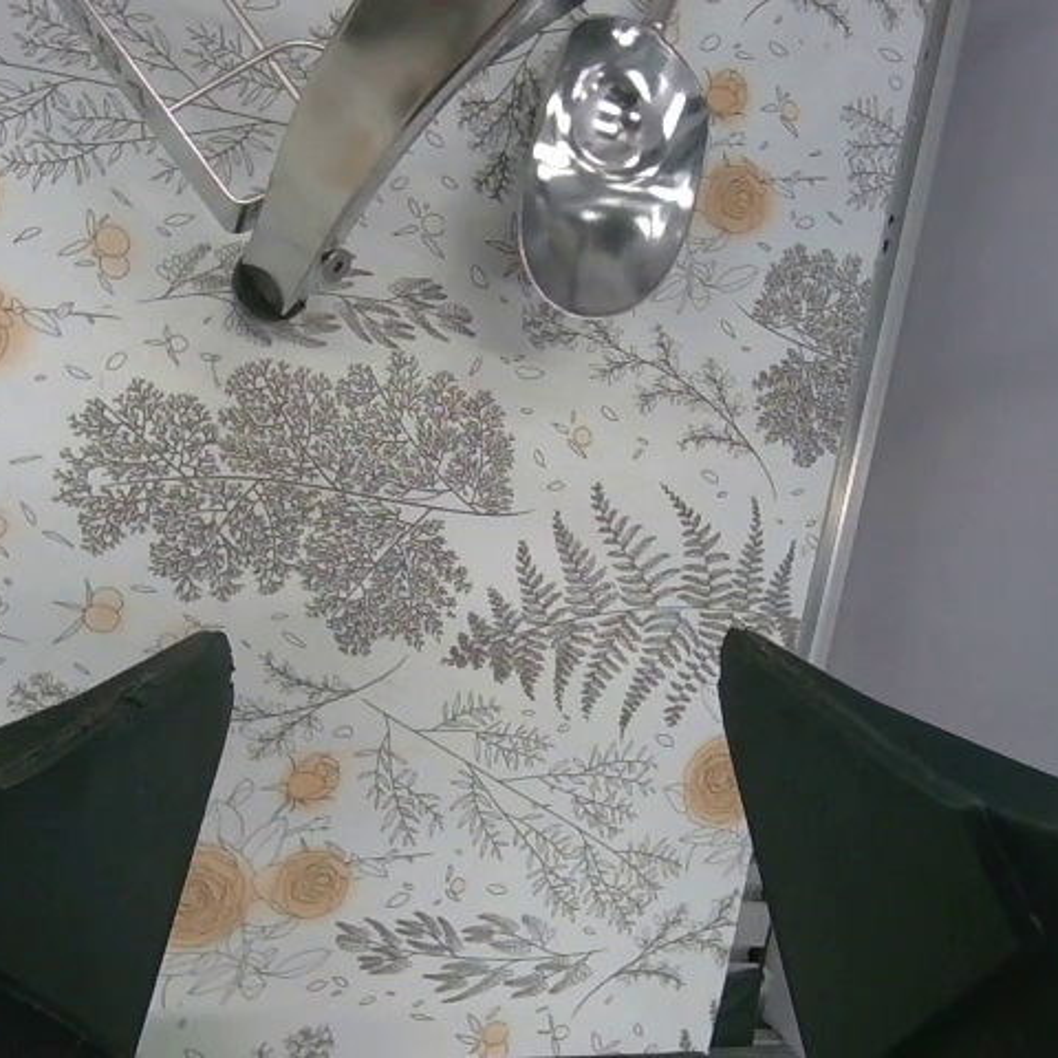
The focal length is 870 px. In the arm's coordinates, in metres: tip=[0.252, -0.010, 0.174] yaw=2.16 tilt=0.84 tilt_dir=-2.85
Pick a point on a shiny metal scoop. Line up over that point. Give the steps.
Shiny metal scoop: at (611, 177)
Spot straight below the gripper: (335, 557)
Offset right in the image ≈ 0.086 m
Offset up in the image ≈ 0.127 m
Image right, in the arm's axes = (cos(yaw), sin(yaw)) = (cos(2.16), sin(2.16)) = (-0.556, 0.831)
Image up, in the arm's axes = (-sin(yaw), cos(yaw)) = (-0.831, -0.556)
Move = offset right × image right + offset up × image up = 0.086 × (-0.556, 0.831) + 0.127 × (-0.831, -0.556) = (-0.153, 0.001) m
New position = tip + move = (0.252, -0.010) + (-0.153, 0.001) = (0.099, -0.009) m
Distance to move = √((-0.153)² + 0.001²) = 0.153 m
Already lined up (within 0.02 m)? 0.153 ≥ 0.02, so no
